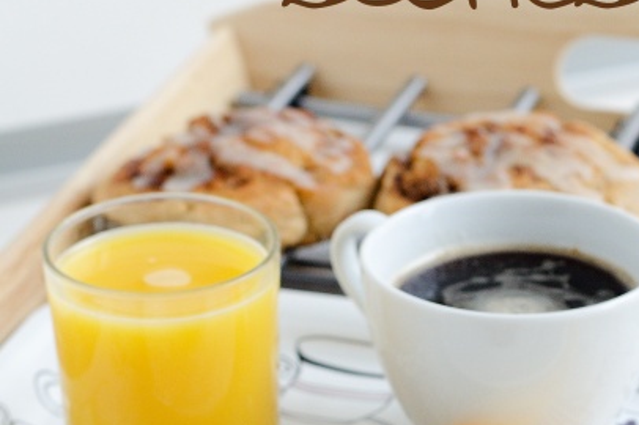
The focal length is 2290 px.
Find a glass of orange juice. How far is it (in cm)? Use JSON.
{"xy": [167, 350], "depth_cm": 66.6}
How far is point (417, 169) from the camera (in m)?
0.825
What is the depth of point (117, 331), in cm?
66.3
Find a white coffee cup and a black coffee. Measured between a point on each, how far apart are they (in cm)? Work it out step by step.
White coffee cup: at (507, 351), depth ≈ 67.1 cm
Black coffee: at (515, 280), depth ≈ 70.8 cm
Gap in the image plane ≈ 2.4 cm
Depth gap = 70.8 − 67.1 = 3.7 cm
Distance = √(gap in the image plane² + depth gap²) = √(2.4² + 3.7²) = 4.4 cm
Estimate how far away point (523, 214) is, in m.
0.727
